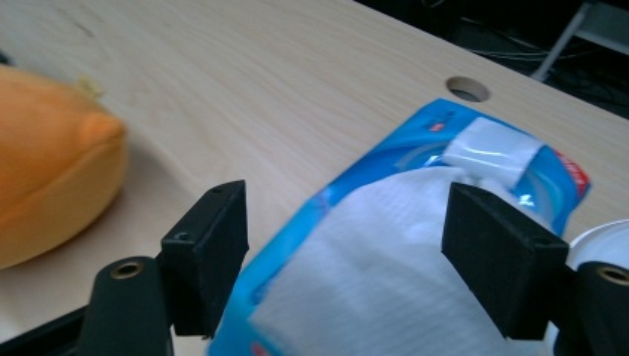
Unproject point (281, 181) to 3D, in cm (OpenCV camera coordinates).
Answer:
(-2.5, 0.2, 25.3)

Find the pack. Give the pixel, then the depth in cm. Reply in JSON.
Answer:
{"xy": [416, 137], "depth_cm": 20.2}

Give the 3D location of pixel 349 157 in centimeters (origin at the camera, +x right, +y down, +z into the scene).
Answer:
(3.1, -1.8, 27.5)

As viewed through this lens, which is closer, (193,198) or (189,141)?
(193,198)

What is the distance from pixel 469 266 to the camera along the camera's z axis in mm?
87

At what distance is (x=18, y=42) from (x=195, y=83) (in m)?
0.211

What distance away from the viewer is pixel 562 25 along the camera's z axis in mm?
1677

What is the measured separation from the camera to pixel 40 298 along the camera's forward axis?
185 millimetres

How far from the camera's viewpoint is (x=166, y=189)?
241mm

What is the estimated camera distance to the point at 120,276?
0.063m

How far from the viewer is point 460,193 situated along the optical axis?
0.302 feet

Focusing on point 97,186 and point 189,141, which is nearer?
point 97,186

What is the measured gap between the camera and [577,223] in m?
0.247

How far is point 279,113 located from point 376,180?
15.7cm

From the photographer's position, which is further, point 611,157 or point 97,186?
point 611,157

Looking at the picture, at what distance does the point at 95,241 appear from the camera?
210mm

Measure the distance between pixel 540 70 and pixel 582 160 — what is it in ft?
5.575

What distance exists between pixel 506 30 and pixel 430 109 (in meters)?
2.134

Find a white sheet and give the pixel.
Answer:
[386,245]
